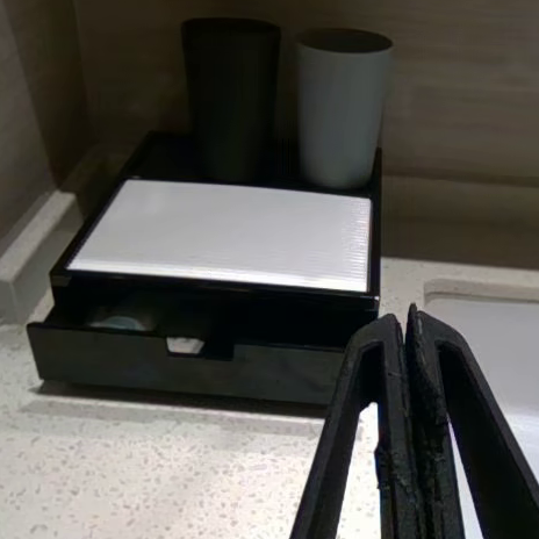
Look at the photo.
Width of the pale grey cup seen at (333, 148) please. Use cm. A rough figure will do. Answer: 6 cm
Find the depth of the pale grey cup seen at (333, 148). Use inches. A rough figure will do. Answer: 23 in
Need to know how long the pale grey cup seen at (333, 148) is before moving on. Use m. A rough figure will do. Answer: 0.12 m
